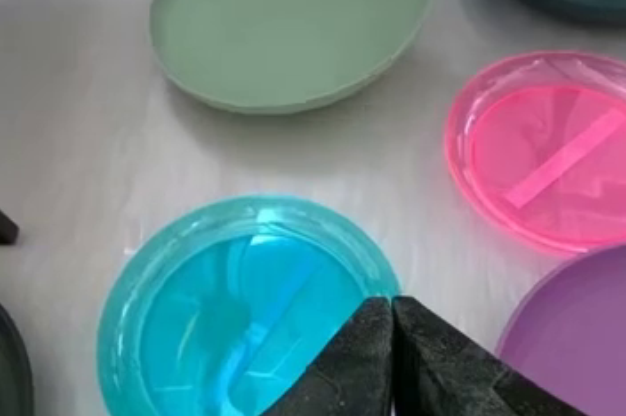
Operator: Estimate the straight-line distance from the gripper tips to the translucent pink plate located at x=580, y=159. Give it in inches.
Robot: 11.4in
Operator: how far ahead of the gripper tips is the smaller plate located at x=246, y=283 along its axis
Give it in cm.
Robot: 19.2cm
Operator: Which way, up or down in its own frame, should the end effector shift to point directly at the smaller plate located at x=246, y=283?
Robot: down
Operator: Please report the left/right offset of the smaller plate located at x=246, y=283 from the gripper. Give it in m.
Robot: 0.062m left
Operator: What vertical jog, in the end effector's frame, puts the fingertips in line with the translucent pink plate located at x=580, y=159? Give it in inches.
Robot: 1.0in down
